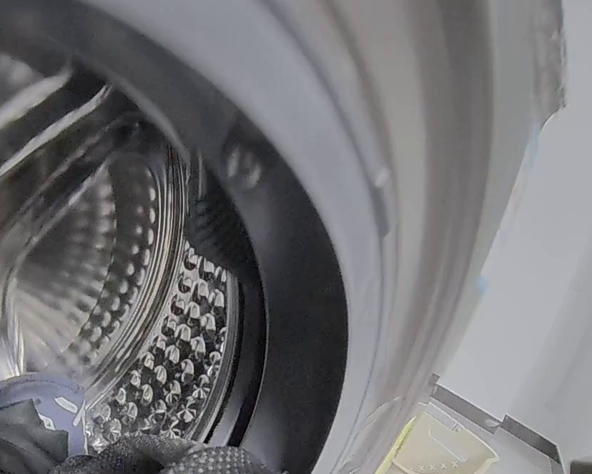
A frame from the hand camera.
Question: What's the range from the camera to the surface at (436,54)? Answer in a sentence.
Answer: The surface at (436,54) sits about 4.4 inches away.

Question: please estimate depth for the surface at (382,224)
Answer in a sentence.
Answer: The camera is 4.5 inches from the surface at (382,224).

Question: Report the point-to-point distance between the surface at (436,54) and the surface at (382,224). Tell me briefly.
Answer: Roughly 2.2 inches.

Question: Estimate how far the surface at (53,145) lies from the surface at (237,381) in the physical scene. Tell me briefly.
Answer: About 9.9 inches apart.

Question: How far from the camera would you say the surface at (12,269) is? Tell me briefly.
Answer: Approximately 10.3 inches.

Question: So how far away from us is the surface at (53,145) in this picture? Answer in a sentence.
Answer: I'd estimate 10.8 inches.

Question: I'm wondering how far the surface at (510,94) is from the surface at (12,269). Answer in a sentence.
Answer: They're about 14.5 inches apart.

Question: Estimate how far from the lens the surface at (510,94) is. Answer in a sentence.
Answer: It's roughly 6.5 inches from the lens.

